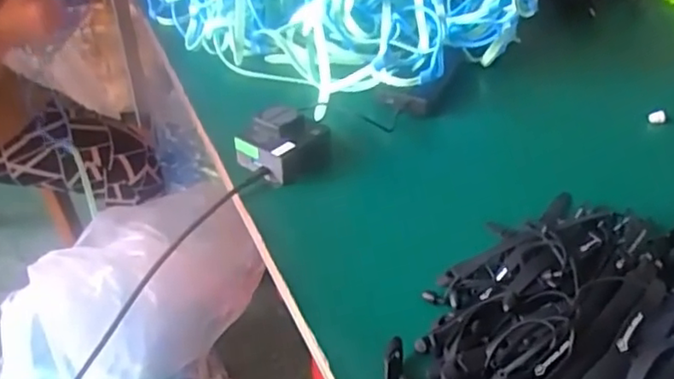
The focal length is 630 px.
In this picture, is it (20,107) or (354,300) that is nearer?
(354,300)

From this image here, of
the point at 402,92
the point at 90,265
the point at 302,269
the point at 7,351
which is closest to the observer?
the point at 302,269

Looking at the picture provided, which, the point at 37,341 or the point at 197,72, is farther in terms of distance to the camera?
the point at 37,341

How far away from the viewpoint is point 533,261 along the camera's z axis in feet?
1.699

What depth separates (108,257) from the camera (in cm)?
106.9

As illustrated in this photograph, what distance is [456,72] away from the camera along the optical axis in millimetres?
833

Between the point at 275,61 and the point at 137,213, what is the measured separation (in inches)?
21.08

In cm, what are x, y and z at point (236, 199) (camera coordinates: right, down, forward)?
(-9.8, 1.0, 61.6)

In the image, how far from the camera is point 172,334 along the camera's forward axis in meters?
1.111

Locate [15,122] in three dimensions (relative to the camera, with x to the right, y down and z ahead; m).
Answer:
(-0.628, -0.131, 1.237)

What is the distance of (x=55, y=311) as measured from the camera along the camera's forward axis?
1.049 metres

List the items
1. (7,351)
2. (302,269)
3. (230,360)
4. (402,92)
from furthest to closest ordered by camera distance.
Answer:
(230,360) > (7,351) > (402,92) > (302,269)

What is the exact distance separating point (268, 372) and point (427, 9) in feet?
2.834

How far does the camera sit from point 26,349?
3.836ft

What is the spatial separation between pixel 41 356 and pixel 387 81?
2.933 feet

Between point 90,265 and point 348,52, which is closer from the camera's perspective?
point 348,52

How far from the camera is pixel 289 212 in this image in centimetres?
66.2

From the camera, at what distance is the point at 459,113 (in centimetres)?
77.8

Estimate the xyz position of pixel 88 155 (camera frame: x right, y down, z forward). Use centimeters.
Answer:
(-52.2, -7.1, 132.7)

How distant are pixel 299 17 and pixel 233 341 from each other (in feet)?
2.726

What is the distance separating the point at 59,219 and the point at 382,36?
4.633ft

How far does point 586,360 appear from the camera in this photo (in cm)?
41.4

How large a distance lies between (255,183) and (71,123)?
81.8 cm
